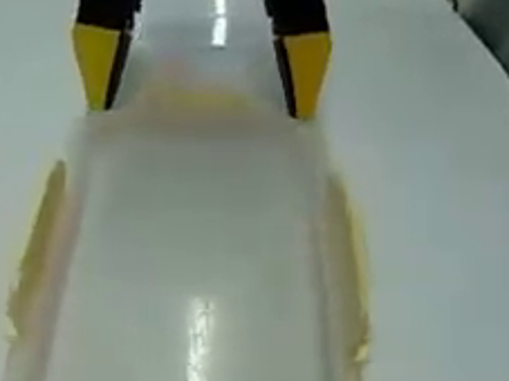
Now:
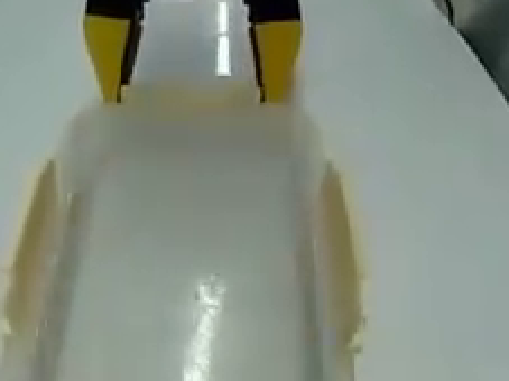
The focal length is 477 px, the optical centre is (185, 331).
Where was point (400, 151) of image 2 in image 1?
[413, 135]
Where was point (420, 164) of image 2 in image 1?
[433, 149]
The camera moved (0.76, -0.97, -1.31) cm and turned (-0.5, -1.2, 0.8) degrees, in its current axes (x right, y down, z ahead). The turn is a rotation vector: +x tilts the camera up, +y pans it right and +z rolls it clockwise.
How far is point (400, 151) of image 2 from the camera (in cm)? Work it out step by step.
Same point in image 1: (413, 135)
Lens distortion: too large to triangulate
Depth by eye ≈ 22.5 cm
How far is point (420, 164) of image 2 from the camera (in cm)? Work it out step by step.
Same point in image 1: (433, 149)
Lens distortion: too large to triangulate
Depth by eye ≈ 22.1 cm
